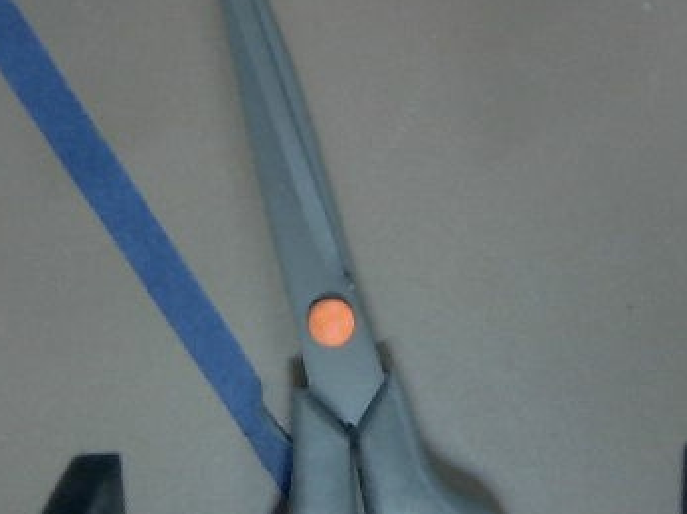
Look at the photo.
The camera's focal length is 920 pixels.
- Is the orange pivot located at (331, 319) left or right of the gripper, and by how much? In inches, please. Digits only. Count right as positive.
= -0.5
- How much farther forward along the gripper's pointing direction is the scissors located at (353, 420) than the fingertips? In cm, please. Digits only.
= 3.6
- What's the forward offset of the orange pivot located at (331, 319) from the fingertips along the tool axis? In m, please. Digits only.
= 0.035
